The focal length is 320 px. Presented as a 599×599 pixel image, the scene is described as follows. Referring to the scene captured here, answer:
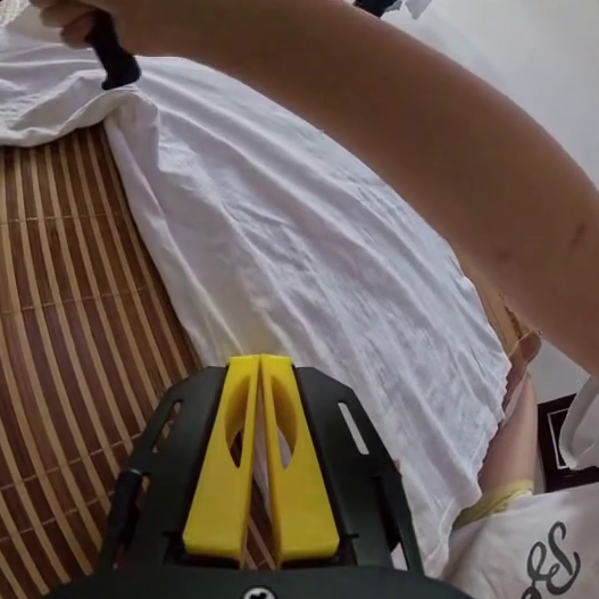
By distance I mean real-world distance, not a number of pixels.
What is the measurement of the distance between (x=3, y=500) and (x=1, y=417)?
7.4cm

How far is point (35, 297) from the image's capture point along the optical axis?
258 millimetres

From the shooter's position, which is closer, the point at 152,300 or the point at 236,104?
the point at 152,300

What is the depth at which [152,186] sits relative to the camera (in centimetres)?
40.4

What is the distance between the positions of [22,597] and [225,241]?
471 mm

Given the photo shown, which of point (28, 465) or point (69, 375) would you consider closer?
point (28, 465)

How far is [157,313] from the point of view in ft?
1.149

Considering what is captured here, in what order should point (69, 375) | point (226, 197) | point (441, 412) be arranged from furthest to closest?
point (441, 412) → point (226, 197) → point (69, 375)

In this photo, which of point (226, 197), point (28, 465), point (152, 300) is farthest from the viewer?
point (226, 197)

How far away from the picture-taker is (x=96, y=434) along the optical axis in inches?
9.47

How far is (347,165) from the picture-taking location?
875 mm

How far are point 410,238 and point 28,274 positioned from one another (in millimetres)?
910

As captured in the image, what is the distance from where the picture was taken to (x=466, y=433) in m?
0.654

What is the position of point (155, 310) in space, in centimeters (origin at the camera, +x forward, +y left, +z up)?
(35.0, 16.8, -0.9)

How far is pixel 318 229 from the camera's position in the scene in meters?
0.623

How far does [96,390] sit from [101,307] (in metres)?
0.095

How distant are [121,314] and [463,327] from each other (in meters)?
0.949

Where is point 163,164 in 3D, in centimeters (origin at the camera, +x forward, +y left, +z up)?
(42.6, 19.2, 20.6)

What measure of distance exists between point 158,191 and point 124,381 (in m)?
0.264

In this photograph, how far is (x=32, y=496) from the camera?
17.1 cm

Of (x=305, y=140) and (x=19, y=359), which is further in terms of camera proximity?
(x=305, y=140)

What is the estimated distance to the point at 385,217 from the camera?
86.9 centimetres

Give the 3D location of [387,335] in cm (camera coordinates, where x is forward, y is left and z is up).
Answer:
(57.8, -16.2, -6.2)
